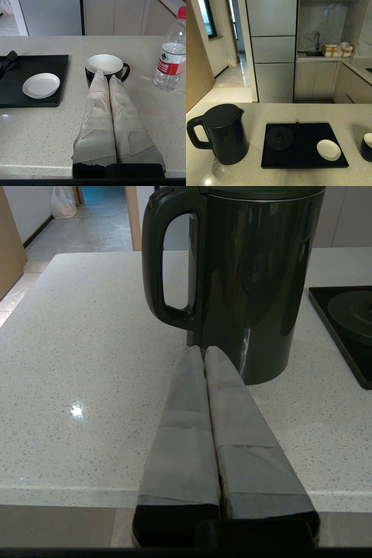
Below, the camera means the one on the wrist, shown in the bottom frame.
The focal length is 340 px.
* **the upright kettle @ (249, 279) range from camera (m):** 0.34
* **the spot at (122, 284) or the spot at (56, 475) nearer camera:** spot at (56, 475)
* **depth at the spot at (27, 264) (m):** 3.14
